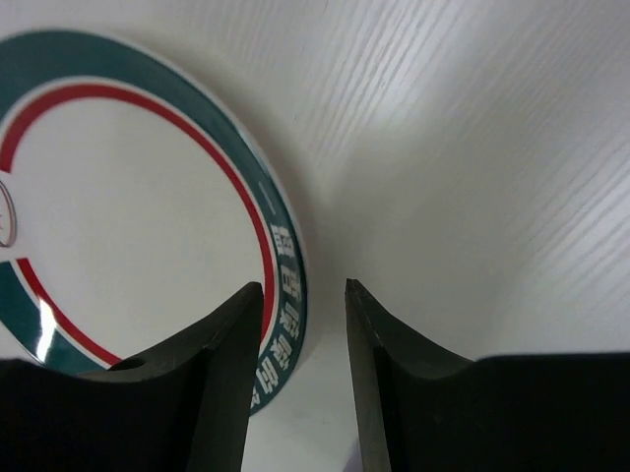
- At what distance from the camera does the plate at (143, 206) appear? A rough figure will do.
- about 193 mm
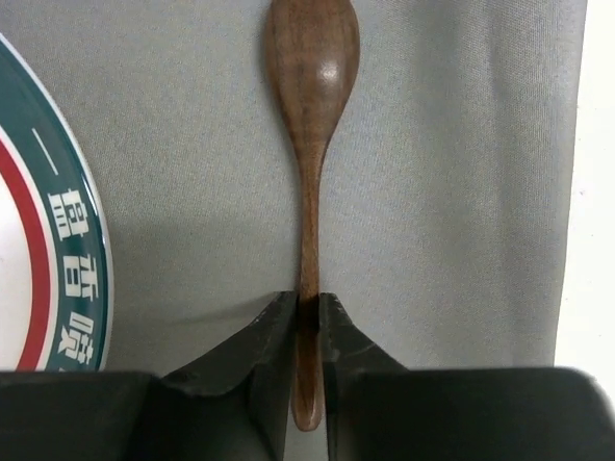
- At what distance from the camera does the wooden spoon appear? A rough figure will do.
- about 133 mm
